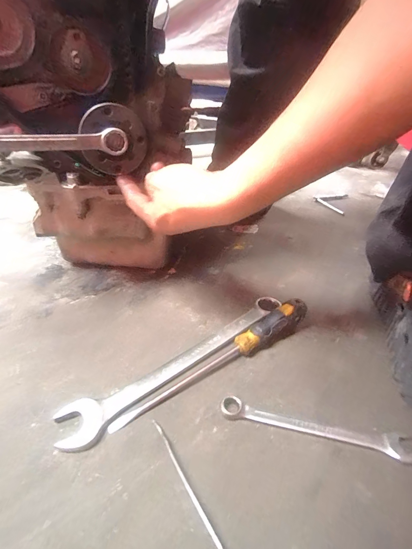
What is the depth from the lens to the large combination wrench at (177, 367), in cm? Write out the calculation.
Opposite edges: (56, 422), (278, 300)
Actual span across the line of sight ≈ 27.8 cm
Span in the image = sqrt((278 - 56)^2 + (422 - 300)^2) = 253 px
Focal length ≈ 300 px
Depth = focal length * actual span / span in the image = 300 * 27.8 / 253 = 33.0 cm
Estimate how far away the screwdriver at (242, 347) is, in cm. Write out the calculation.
Opposite edges: (113, 433), (302, 301)
Actual span across the line of sight ≈ 24.7 cm
Span in the image = sqrt((302 - 113)^2 + (433 - 301)^2) = 231 px
Depth = focal length * actual span / span in the image = 300 * 24.7 / 231 = 32.1 cm
